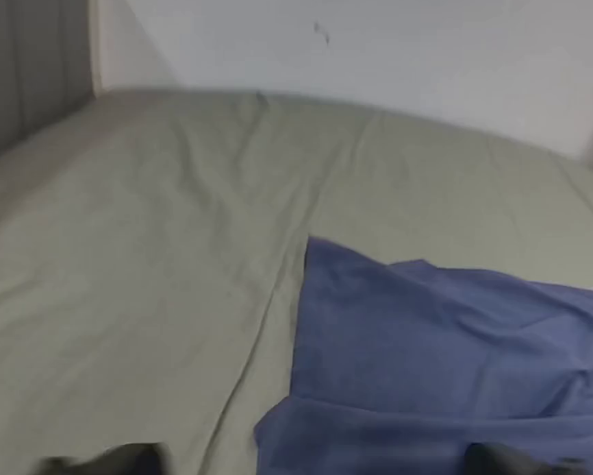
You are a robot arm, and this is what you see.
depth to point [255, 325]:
302 millimeters
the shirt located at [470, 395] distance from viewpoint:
259 millimeters
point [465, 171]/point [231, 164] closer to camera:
Point [231, 164]
